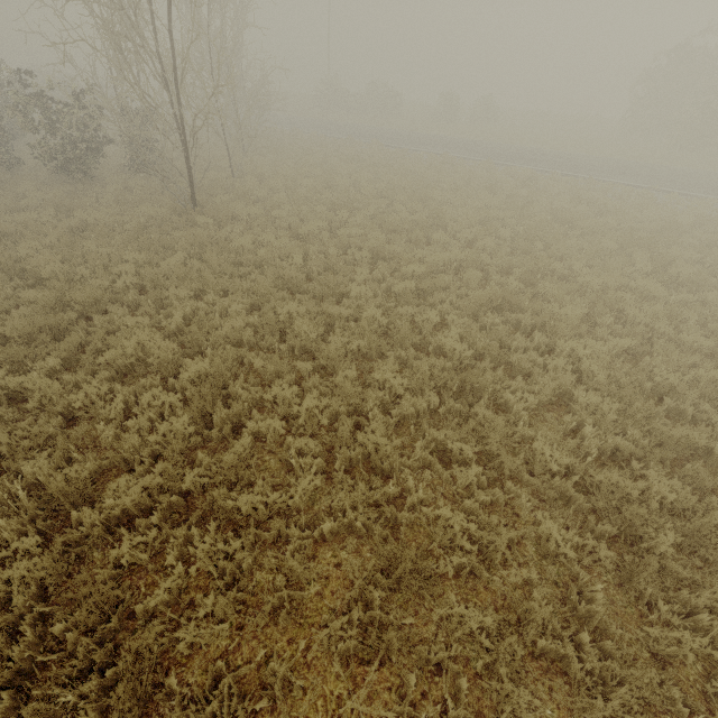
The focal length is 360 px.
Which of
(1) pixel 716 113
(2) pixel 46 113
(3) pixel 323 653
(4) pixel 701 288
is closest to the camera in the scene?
(3) pixel 323 653

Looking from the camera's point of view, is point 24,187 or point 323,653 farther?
point 24,187

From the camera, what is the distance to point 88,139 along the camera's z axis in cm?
1489

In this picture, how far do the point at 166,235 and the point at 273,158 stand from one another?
11215mm

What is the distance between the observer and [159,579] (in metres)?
4.14

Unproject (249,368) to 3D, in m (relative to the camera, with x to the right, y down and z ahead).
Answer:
(-2.14, 0.19, 7.03)

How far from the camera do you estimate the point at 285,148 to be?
22.0 meters

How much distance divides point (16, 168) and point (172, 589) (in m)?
21.8

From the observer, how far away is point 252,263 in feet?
33.3

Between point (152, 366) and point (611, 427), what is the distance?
775 cm

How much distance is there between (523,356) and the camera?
6.98 meters

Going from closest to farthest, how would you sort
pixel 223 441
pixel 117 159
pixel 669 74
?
pixel 223 441 → pixel 117 159 → pixel 669 74

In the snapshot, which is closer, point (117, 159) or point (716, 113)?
point (117, 159)

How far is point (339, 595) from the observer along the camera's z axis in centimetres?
407

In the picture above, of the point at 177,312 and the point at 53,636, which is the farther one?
the point at 177,312

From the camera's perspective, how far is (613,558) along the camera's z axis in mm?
4094

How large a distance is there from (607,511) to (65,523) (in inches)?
270

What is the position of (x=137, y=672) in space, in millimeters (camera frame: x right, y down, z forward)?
(-2089, 2956, 3385)

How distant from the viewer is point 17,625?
367 centimetres

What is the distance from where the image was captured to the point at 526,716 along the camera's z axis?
122 inches

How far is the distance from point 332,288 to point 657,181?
2041 centimetres

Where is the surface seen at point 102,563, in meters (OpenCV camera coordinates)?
(-3.03, 2.42, 4.25)

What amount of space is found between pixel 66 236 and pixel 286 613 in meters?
11.6
